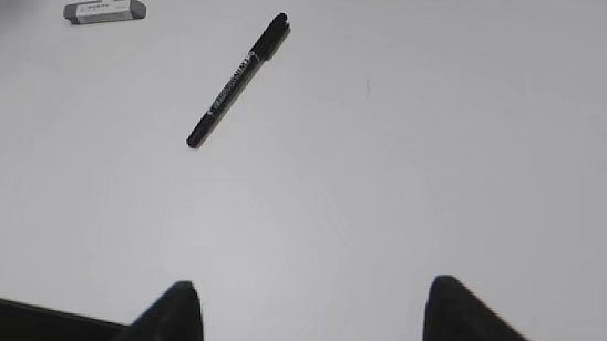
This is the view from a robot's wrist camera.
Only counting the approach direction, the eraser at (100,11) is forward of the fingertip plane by 14.8 in.
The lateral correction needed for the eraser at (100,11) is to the left.
